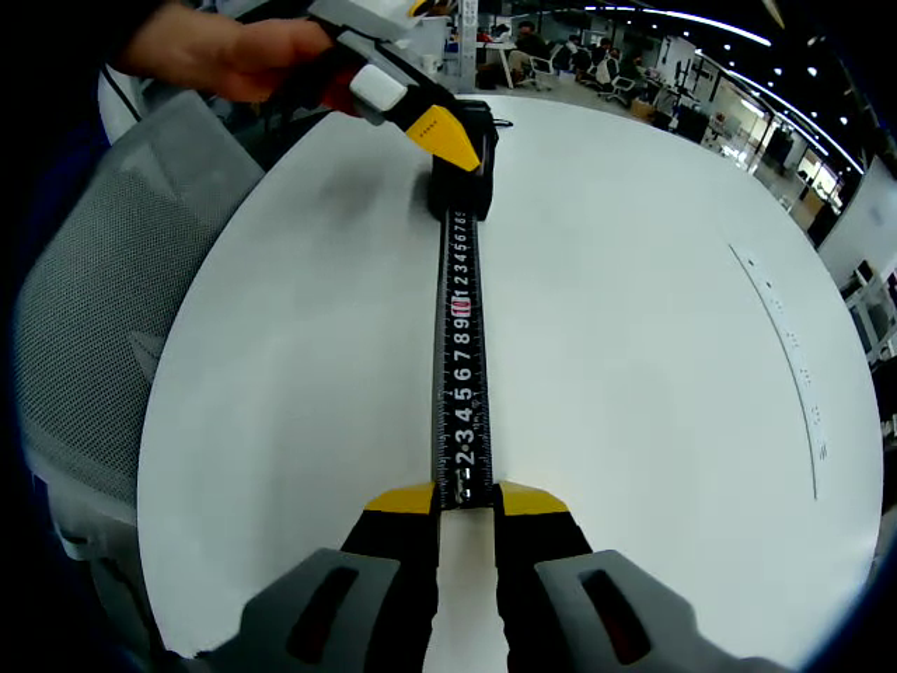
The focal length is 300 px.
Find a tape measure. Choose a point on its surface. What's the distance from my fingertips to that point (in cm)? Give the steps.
Where the fingertips would meet: at (468, 480), depth ~ 12.5 cm
Tape measure: at (463, 461), depth ~ 11.6 cm
Forward = object depth - fingertip depth = 11.6 - 12.5 = -0.9 cm
Right of the fingertips ~ -0.3 cm
Down from the fingertips ~ -1.3 cm
Total distance = sqrt(forward**2 + right**2 + down**2) = sqrt((-0.9)**2 + (-0.3)**2 + (-1.3)**2) = 1.6 cm
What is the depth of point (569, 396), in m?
0.151
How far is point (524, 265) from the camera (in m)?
0.195
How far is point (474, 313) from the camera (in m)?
0.158
